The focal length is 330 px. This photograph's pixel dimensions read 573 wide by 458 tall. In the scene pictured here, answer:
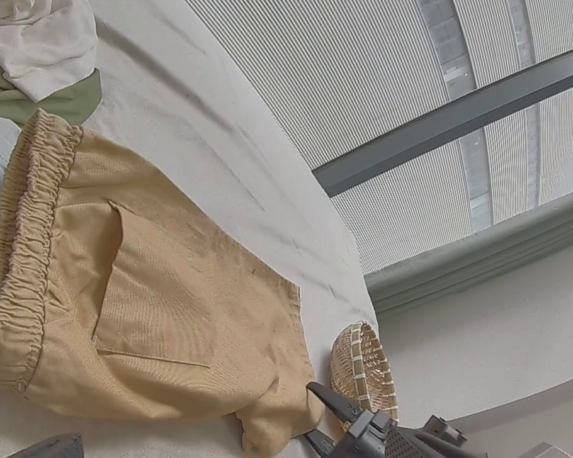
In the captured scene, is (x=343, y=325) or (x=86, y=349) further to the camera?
(x=343, y=325)

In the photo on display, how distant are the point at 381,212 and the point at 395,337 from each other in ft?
2.913

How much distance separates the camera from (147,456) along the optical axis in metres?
0.194

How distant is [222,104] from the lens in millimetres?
668

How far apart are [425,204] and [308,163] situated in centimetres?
64.7

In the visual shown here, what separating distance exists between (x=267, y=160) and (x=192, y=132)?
0.339m

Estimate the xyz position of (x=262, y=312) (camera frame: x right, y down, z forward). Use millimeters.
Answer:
(-30, 112, 428)

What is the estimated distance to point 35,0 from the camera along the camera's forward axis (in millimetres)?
203

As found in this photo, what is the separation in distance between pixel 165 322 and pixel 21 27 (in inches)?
11.21

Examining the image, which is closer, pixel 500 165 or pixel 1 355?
pixel 1 355

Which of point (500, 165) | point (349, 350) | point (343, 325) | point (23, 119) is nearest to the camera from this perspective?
point (23, 119)

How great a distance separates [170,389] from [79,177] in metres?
0.158

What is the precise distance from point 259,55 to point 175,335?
1185 millimetres

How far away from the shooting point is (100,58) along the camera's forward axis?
13.53 inches

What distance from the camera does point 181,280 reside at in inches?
10.21

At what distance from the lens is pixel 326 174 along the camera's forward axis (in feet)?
5.113

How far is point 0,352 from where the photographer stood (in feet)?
0.345

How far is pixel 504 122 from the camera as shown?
1.378 meters

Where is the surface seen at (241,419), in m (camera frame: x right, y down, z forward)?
(-0.040, 0.190, 0.290)

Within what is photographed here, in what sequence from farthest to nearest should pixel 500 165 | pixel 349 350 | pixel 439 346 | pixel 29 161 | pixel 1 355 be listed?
pixel 439 346 > pixel 500 165 > pixel 349 350 > pixel 29 161 > pixel 1 355

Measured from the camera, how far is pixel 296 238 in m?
0.739

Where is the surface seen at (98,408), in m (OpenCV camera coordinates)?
(-0.108, 0.105, 0.152)

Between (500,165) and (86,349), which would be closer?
(86,349)
